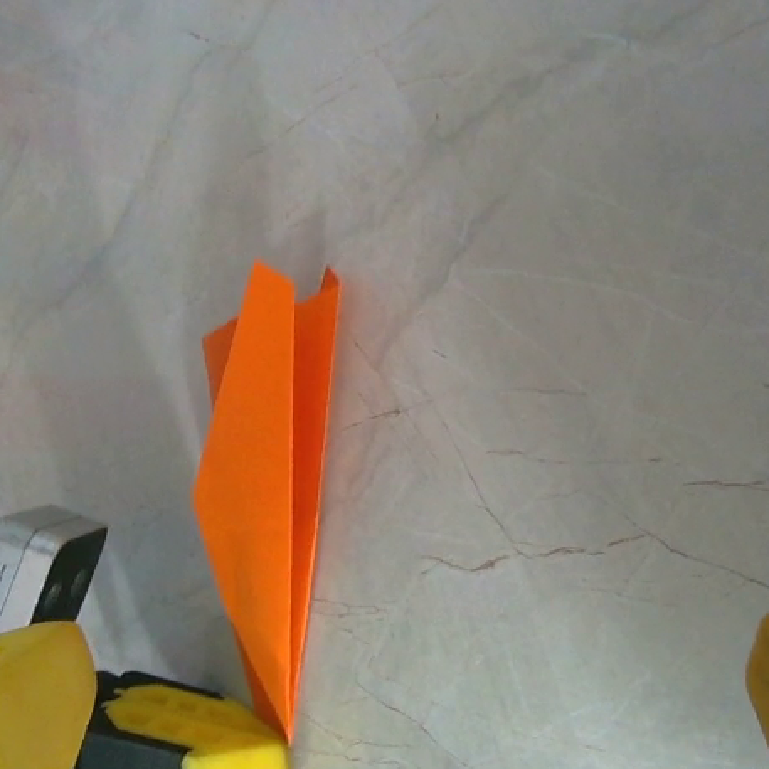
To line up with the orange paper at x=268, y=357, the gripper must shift left.
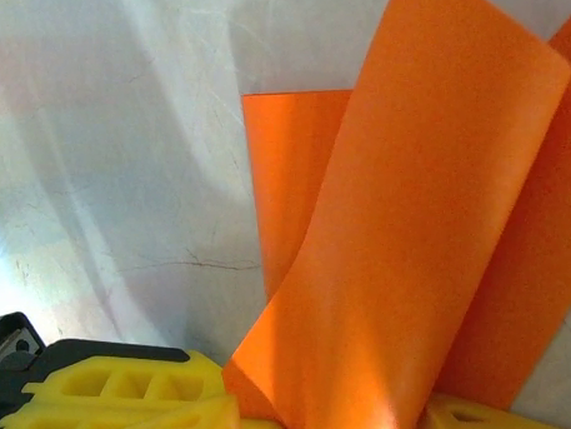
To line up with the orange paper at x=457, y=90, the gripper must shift right.
